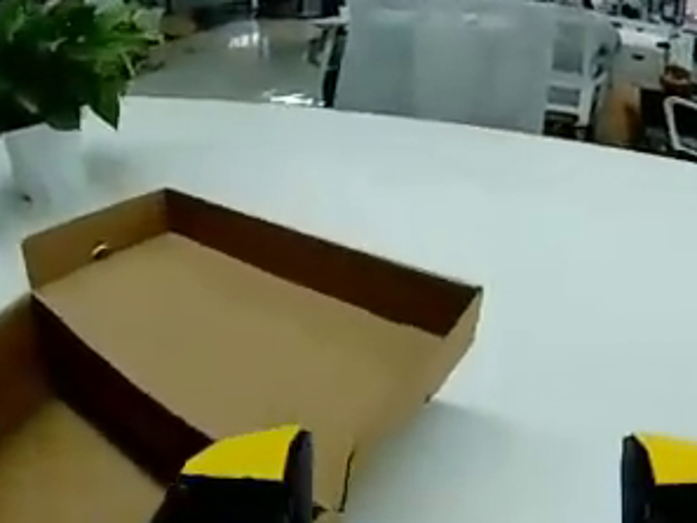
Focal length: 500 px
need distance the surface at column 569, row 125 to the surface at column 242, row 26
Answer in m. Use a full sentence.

distance from the surface at column 569, row 125 to the surface at column 242, row 26 is roughly 4.158m

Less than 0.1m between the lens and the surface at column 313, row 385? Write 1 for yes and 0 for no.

0

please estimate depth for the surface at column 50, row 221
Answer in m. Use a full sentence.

In this image, the depth of the surface at column 50, row 221 is roughly 0.644m.

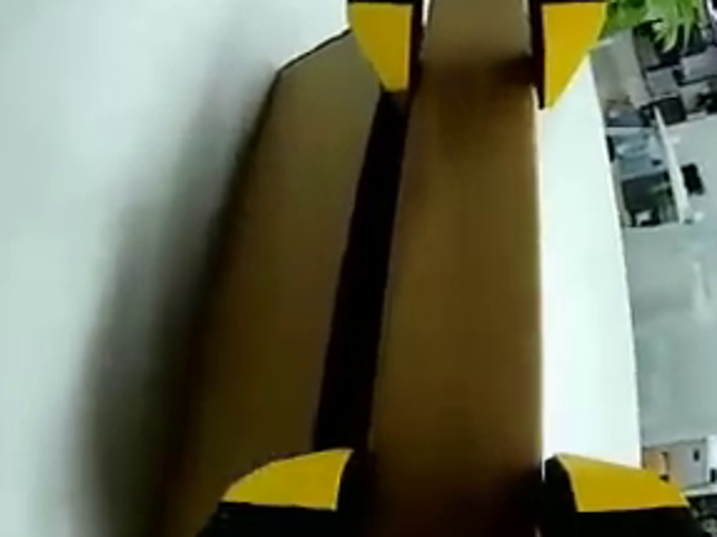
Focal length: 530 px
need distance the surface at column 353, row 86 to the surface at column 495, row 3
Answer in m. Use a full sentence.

distance from the surface at column 353, row 86 to the surface at column 495, row 3 is roughly 0.072m

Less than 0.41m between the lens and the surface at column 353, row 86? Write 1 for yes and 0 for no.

1

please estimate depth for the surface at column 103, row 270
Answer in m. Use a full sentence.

In this image, the depth of the surface at column 103, row 270 is roughly 0.200m.

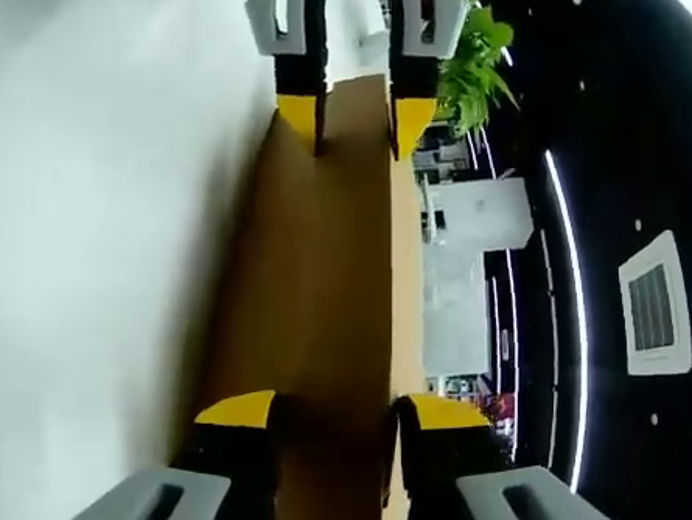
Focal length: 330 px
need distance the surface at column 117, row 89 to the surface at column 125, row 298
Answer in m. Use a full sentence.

distance from the surface at column 117, row 89 to the surface at column 125, row 298 is roughly 0.097m

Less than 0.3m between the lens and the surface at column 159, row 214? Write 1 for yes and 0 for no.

1

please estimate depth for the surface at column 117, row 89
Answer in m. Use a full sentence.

In this image, the depth of the surface at column 117, row 89 is roughly 0.109m.

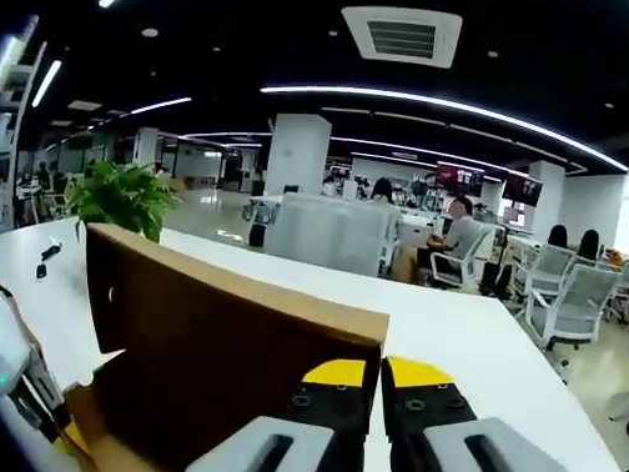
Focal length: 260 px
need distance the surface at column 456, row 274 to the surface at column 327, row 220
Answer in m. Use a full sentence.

distance from the surface at column 456, row 274 to the surface at column 327, row 220 is roughly 1.752m

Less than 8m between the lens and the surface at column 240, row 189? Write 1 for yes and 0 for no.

1

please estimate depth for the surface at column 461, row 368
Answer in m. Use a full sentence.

In this image, the depth of the surface at column 461, row 368 is roughly 0.411m.

